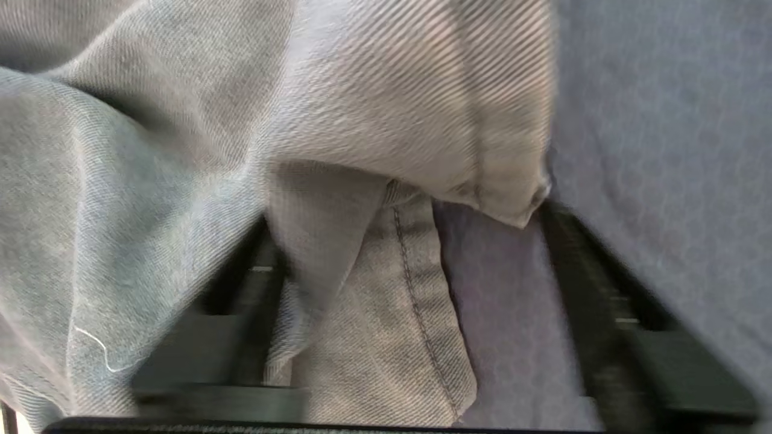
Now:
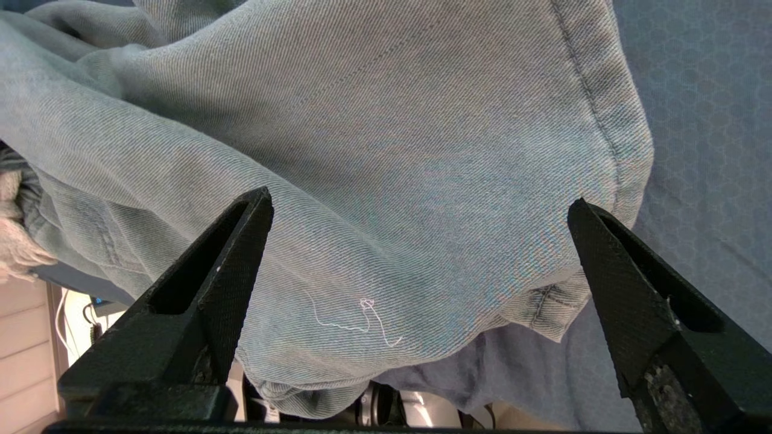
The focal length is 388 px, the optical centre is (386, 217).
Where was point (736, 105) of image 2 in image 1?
[751, 137]
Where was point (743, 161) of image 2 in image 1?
[763, 212]
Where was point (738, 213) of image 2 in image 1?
[760, 284]
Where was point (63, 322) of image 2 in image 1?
out of view
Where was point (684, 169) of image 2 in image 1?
[686, 219]
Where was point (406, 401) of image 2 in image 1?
out of view
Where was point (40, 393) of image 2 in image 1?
out of view
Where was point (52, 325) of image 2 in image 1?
out of view
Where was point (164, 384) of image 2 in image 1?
on the gripper
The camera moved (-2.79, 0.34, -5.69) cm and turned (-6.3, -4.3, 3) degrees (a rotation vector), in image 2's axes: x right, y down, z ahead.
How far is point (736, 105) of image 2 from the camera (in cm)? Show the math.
In image 1: (751, 137)
Lens distortion: small
Without the rotation = (751, 137) rotated by (6.3, 4.3, -3) degrees = (818, 60)
Parallax in x = 818 − 736 = 82 px
Pixels from centre = 818 − 386 = 432 px
Depth = (focal length × move right − pixels from centre × move ahead) ÷ parallax = (388 × (-2.79) − 432 × (-5.69)) ÷ 82 = (-1082.52 − (-2458.08)) ÷ 82 = 1375.56 ÷ 82 = 16.8 cm
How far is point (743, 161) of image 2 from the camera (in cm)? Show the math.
In image 1: (763, 212)
Lens distortion: small
Without the rotation = (763, 212) rotated by (6.3, 4.3, -3) degrees = (827, 144)
Parallax in x = 827 − 743 = 84 px
Pixels from centre = 827 − 386 = 441 px
Depth = (focal length × move right − pixels from centre × move ahead) ÷ parallax = (388 × (-2.79) − 441 × (-5.69)) ÷ 84 = (-1082.52 − (-2509.29)) ÷ 84 = 1426.77 ÷ 84 = 17.0 cm
